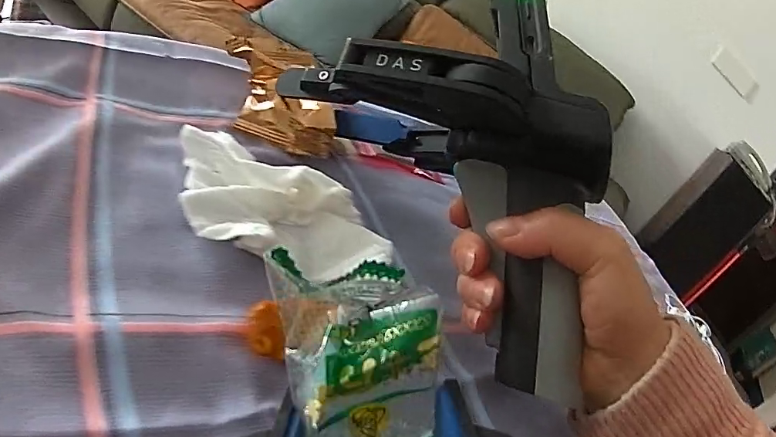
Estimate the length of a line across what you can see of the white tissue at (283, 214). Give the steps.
Physical size ≈ 10.9 cm
Edge pixels: (185, 173), (394, 260)
Size in the image = √((394 - 185)² + (260 - 173)²) = 226 px
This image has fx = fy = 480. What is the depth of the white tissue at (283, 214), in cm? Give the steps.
Depth = focal length · physical size / size in the image = 480 · 10.9 / 226 = 23.2 cm
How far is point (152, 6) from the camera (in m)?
1.113
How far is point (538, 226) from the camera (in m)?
0.195
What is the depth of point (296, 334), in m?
0.114
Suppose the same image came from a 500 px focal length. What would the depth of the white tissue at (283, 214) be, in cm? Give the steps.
Depth = focal length · physical size / size in the image = 500 · 10.9 / 226 = 24.1 cm
